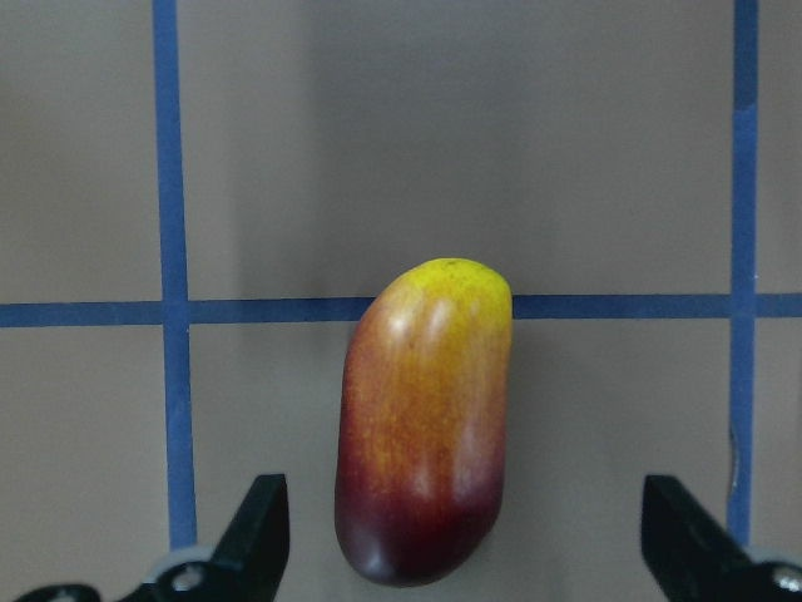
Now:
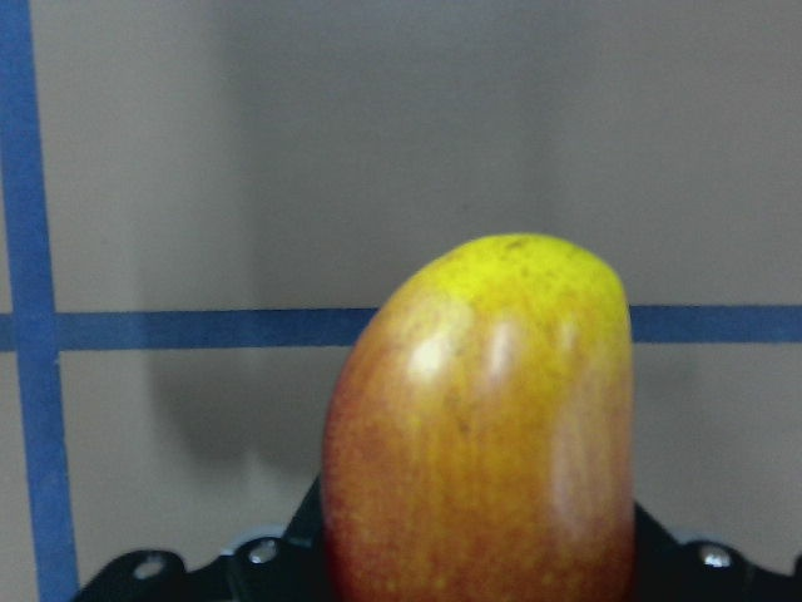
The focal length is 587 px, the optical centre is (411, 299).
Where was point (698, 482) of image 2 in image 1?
[596, 412]
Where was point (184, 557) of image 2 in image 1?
[261, 459]
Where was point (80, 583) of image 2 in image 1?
[194, 474]
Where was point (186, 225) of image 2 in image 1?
[268, 246]
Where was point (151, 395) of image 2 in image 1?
[244, 351]
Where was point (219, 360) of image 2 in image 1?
[286, 330]
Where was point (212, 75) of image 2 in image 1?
[285, 157]
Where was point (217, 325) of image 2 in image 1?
[285, 308]
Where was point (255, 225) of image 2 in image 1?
[309, 245]
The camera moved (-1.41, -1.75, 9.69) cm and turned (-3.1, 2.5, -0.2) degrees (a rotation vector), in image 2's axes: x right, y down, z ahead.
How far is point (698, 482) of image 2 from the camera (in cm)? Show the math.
In image 1: (596, 412)
Lens distortion: small
Corrected for the turn = (596, 412) rotated by (3.1, -2.5, 0.2) degrees = (566, 379)
Shift in x = 566 − 698 = -132 px
Pixels from centre = 566 − 411 = 155 px
Depth = (focal length × move right − pixels from centre × move ahead) ÷ shift = (587 × (-1.41) − 155 × 9.69) ÷ (-132) = (-827.67 − 1501.95) ÷ (-132) = -2329.62 ÷ (-132) = 17.6 cm
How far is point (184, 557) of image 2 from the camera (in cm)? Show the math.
In image 1: (261, 459)
Lens distortion: small
Corrected for the turn = (261, 459) rotated by (3.1, -2.5, 0.2) degrees = (235, 426)
Shift in y = 426 − 557 = -131 px
Pixels from centre = 426 − 299 = 127 px
Depth = (focal length × move down − pixels from centre × move ahead) ÷ shift = (587 × (-1.75) − 127 × 9.69) ÷ (-131) = (-1027.25 − 1230.63) ÷ (-131) = -2257.88 ÷ (-131) = 17.2 cm
